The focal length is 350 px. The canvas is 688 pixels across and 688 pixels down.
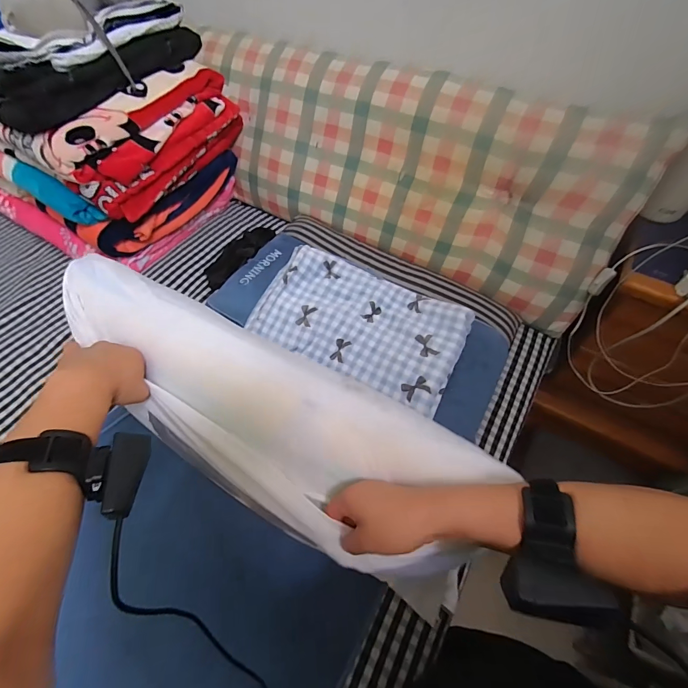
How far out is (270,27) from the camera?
40.14 inches

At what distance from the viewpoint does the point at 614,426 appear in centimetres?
97.2

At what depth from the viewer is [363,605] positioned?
55.9 cm

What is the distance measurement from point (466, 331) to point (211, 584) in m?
0.666

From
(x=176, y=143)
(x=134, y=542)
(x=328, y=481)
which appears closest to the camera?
(x=328, y=481)

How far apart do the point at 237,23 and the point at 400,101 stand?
0.598 metres

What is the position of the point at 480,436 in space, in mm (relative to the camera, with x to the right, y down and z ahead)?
(287, 194, 727)

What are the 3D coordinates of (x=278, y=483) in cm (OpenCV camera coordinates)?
(-7.3, 15.7, 39.2)

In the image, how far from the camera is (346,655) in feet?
1.726

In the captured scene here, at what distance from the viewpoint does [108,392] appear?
350 mm

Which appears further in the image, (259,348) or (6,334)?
(6,334)

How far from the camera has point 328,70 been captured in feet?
2.909

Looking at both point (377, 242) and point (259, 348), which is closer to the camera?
point (259, 348)

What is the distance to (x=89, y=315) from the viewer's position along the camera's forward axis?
18.24 inches

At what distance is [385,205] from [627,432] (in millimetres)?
929

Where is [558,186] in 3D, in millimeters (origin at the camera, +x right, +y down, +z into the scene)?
(454, -332, 733)

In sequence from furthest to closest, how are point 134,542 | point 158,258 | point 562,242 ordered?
point 158,258 > point 562,242 > point 134,542

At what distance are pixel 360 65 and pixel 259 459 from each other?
957 millimetres

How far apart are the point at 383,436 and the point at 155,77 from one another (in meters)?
0.981

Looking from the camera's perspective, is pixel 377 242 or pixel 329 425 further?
pixel 377 242

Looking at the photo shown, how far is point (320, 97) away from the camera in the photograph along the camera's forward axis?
2.908 ft

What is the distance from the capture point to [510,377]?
0.810 metres

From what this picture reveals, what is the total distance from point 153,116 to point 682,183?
1.179 m
